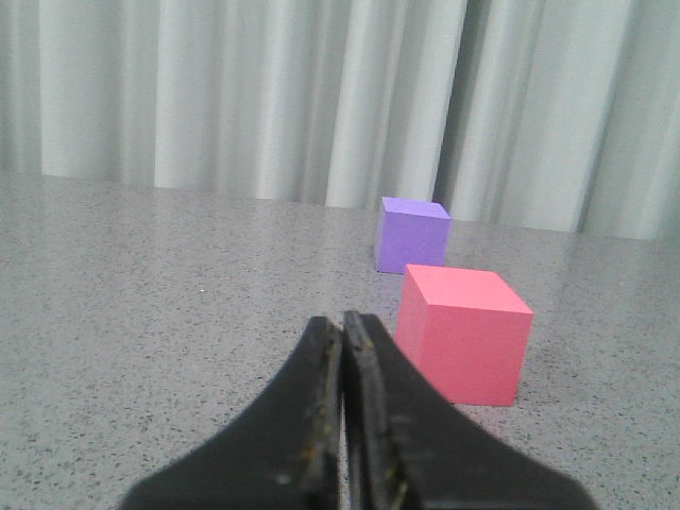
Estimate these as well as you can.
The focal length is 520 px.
[request] Where along the depth axis is the surface at <132, 302>, counting from the camera (cm)? A rough figure will do. Reply in plain English.
[reply] The z-distance from the camera to the surface at <132, 302> is 37 centimeters.
[request] Say whether the surface at <285, 270> is located less than 24 centimeters from the camera that shot this. Return a boolean.
[reply] False
[request] How far is the surface at <261, 397> from the surface at <306, 276> (cm)? A rough figure will do. Reply in plain English.
[reply] As the crow flies, the surface at <261, 397> to the surface at <306, 276> is 38 centimeters.
[request] What's the distance to the surface at <306, 276> from the camera position (cm)? A rough figure will do. Reply in plain English.
[reply] Looking through the camera, the surface at <306, 276> is about 46 centimeters away.
[request] Which would the camera see as farther away: the surface at <105, 472> or the surface at <261, 397>? Reply in plain English.
[reply] Of the surface at <105, 472> and the surface at <261, 397>, the one sitting further away is the surface at <105, 472>.
[request] Can you tell how far the surface at <417, 67> is from the camera (cm)? A rough figure will do. Reply in plain English.
[reply] From the viewpoint of this photo, the surface at <417, 67> is 69 centimeters away.
[request] How far does the camera sit from the surface at <157, 187> (cm)? A rough figure will do. Reply in plain English.
[reply] The surface at <157, 187> is at a depth of 70 centimeters.
